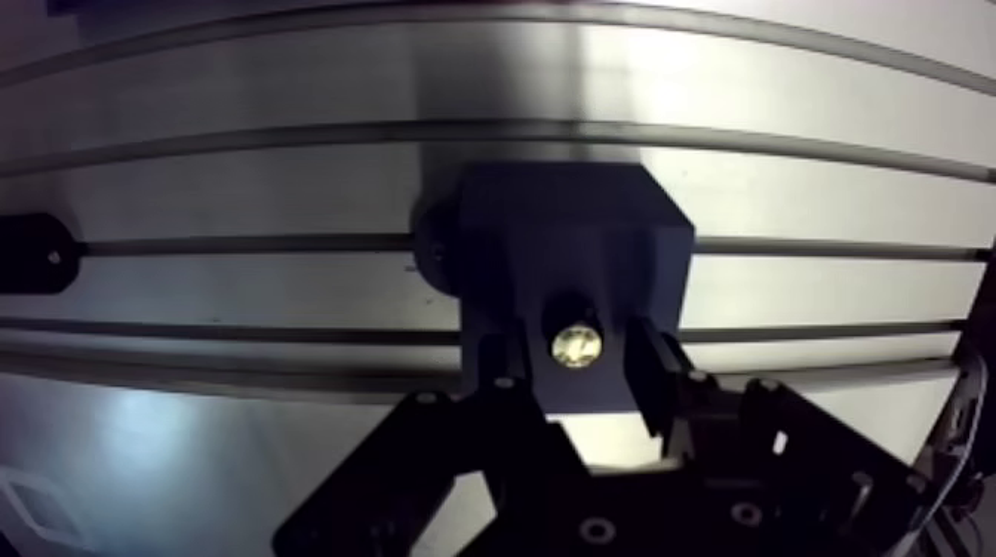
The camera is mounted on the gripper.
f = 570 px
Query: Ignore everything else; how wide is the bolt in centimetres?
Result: 1.6 cm.
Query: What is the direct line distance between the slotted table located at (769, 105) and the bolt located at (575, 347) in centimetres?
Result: 14.1 cm.
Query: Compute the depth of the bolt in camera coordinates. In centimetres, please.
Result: 17.7 cm.
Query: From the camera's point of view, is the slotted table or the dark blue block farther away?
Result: The slotted table.
